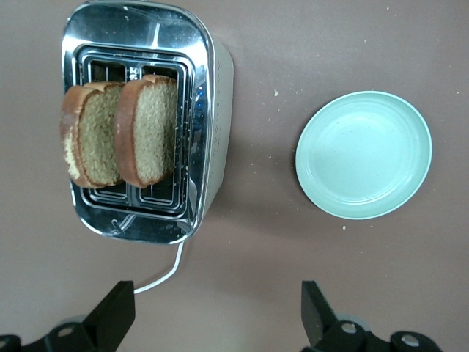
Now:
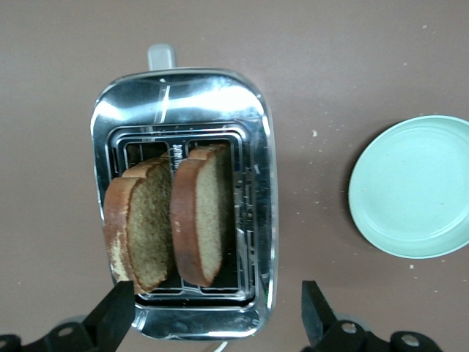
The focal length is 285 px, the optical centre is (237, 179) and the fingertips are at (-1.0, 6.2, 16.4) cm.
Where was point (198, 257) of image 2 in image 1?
[134, 158]
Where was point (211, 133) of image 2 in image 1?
[162, 62]
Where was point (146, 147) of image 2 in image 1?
[112, 72]
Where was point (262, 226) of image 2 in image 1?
[196, 148]
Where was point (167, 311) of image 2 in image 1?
[112, 211]
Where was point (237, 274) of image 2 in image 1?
[172, 189]
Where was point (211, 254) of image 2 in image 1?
[149, 163]
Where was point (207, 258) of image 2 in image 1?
[144, 164]
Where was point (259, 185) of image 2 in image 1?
[197, 112]
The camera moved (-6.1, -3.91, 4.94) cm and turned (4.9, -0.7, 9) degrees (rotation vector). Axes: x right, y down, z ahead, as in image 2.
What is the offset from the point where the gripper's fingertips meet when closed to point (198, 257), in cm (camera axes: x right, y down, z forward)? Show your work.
In image 1: (134, 158)
Lens distortion: small
Corrected for the turn = (134, 158) rotated by (-4.9, 0.7, -9) degrees = (138, 198)
Parallax in x = 138 − 198 = -60 px
Pixels from centre = 138 − 237 = -99 px
Depth = (focal length × move right − pixels from centre × move ahead) / parallax = (285 × (-6.1) − (-99) × 4.94) / (-60) = (-1738.5 − (-489.06)) / (-60) = -1249.44 / (-60) = 20.8 cm
Right of the camera = (x − centre x) × depth / focal length = (198 − 237) × 20.8 / 285 = -2.8 cm
Down from the camera = (y − centre y) × depth / focal length = (257 − 179) × 20.8 / 285 = 5.7 cm
Offset = (right, down, depth) − fingertips = (-2.8, 5.7, 20.8) − (-1.0, 6.2, 16.4) = (-1.8, -0.5, 4.4) cm
Is that point where the fingertips would close? no
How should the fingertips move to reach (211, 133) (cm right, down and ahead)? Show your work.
In image 1: (162, 62)
Lens distortion: small
Corrected for the turn = (162, 62) rotated by (-4.9, 0.7, -9) degrees = (153, 102)
Parallax in x = 153 − 211 = -58 px
Pixels from centre = 153 − 237 = -84 px
Depth = (focal length × move right − pixels from centre × move ahead) / parallax = (285 × (-6.1) − (-84) × 4.94) / (-58) = (-1738.5 − (-414.96)) / (-58) = -1323.54 / (-58) = 22.8 cm
Right of the camera = (x − centre x) × depth / focal length = (211 − 237) × 22.8 / 285 = -2.1 cm
Down from the camera = (y − centre y) × depth / focal length = (133 − 179) × 22.8 / 285 = -3.7 cm
Offset = (right, down, depth) − fingertips = (-2.1, -3.7, 22.8) − (-1.0, 6.2, 16.4) = (-1.1, -9.9, 6.4) cm
Is that point where the fingertips would close? no
